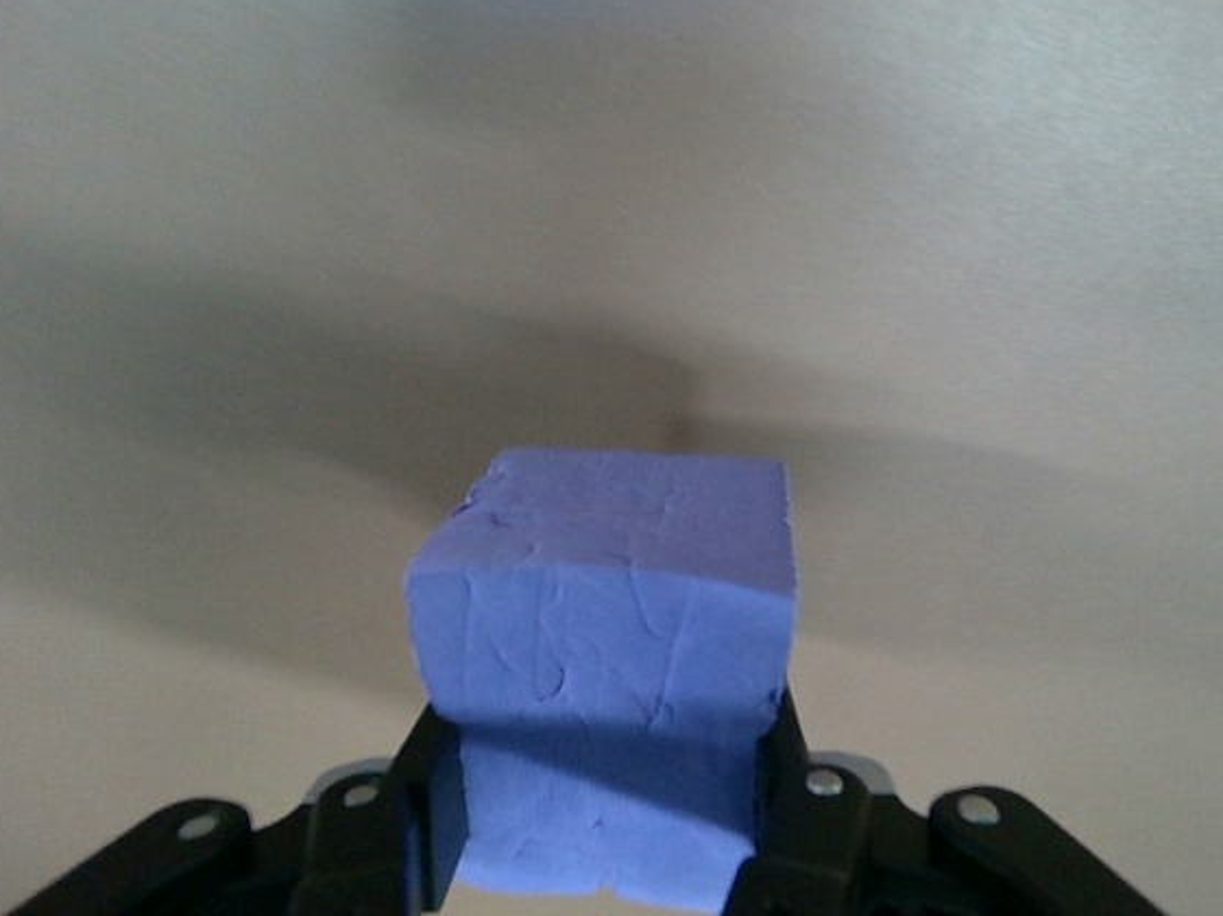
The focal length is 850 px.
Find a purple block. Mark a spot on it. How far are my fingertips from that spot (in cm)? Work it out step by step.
Where the fingertips would meet: at (614, 703), depth ~ 16.4 cm
Purple block: at (604, 598), depth ~ 12.2 cm
Forward = object depth - fingertip depth = 12.2 - 16.4 = -4.2 cm
Right of the fingertips ~ 0.1 cm
Down from the fingertips ~ -3.1 cm
Straight-line distance = sqrt(forward**2 + right**2 + down**2) = sqrt((-4.2)**2 + 0.1**2 + (-3.1)**2) = 5.2 cm
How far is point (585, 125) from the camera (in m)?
0.196
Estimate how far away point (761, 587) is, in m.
0.121
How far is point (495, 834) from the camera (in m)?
0.133
